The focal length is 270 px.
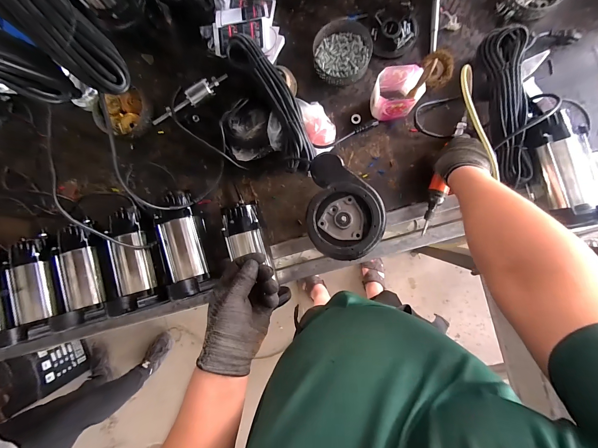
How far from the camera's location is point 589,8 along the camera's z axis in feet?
1.997

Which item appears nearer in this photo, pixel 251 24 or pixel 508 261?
pixel 508 261

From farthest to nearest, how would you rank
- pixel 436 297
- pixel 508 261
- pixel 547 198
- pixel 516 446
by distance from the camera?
pixel 436 297 → pixel 547 198 → pixel 508 261 → pixel 516 446

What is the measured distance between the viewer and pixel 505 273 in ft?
1.014

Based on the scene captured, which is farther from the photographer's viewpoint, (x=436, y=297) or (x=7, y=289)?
(x=436, y=297)

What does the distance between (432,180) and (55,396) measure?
1814 mm

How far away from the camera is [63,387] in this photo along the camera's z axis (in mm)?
1300

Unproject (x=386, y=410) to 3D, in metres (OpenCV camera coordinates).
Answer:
(0.080, 0.171, 0.244)

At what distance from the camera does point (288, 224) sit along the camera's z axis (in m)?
0.643

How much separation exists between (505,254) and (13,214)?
3.359 ft

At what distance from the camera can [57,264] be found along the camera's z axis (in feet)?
1.974

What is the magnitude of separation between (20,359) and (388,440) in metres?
1.634

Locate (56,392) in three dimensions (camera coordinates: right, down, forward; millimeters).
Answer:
(-1155, 806, 1274)

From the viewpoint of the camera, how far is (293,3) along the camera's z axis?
25.87 inches

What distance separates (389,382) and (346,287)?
47.39 inches

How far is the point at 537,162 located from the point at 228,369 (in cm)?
69.8

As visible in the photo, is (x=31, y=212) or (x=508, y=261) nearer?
(x=508, y=261)

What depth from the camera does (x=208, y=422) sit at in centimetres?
31.6

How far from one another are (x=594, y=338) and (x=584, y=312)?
0.076 feet

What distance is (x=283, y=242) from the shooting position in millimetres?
649

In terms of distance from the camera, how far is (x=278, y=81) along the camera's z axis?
57.0 centimetres

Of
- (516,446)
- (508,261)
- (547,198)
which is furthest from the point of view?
(547,198)

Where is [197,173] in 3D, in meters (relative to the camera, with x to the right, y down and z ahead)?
(-0.256, -0.126, 0.671)
